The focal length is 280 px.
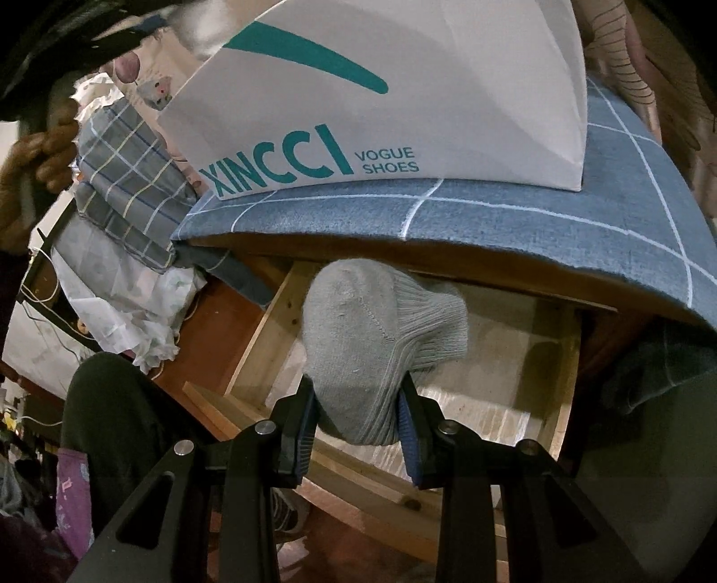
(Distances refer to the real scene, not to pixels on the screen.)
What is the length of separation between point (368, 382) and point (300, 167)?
13.9 centimetres

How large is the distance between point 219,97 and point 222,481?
19.5 centimetres

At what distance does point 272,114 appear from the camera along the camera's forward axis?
0.124 m

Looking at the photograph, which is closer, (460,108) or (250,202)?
(460,108)

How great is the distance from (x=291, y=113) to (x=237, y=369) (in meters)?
0.303

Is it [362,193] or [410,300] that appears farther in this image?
[362,193]

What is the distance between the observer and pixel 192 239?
0.235 meters

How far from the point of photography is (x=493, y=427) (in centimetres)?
24.3

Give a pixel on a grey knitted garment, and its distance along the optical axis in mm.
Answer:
(372, 332), 105 mm

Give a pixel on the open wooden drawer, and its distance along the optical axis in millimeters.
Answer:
(493, 372), 273 millimeters

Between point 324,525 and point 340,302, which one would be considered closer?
point 340,302

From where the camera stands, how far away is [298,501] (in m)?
0.431

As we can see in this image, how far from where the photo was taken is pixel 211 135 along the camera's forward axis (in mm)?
156

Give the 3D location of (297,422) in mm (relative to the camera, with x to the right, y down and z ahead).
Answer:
(-19, 38, 82)

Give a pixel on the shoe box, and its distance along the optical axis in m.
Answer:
(403,90), 0.088 m

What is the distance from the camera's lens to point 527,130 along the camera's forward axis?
0.080 metres

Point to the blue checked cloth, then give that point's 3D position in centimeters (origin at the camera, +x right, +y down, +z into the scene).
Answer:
(493, 224), at (5.2, -3.1, 9.3)

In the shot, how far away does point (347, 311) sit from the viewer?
0.104m

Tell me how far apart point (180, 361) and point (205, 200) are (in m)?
0.930

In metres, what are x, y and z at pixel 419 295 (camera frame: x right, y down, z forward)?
(0.027, -0.004, 0.118)

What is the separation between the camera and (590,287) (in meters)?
0.075
